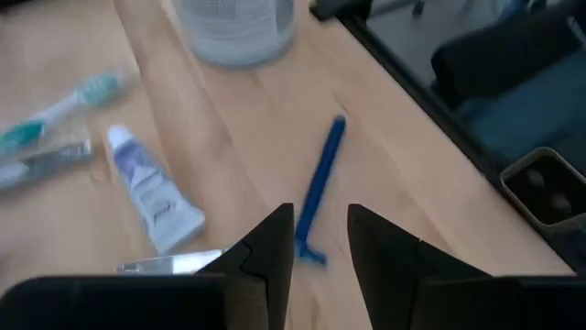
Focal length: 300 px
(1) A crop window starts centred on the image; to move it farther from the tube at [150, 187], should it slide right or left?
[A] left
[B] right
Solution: B
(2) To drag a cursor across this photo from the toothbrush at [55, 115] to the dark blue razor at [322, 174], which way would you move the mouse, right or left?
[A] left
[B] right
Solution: B
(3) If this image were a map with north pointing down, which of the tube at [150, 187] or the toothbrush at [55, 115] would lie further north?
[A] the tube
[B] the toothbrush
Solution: A
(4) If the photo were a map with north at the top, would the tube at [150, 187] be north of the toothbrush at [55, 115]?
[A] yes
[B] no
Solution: B
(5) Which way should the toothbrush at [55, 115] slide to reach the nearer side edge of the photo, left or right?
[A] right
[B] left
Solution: B
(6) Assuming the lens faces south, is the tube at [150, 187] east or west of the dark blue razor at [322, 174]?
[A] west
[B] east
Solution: B
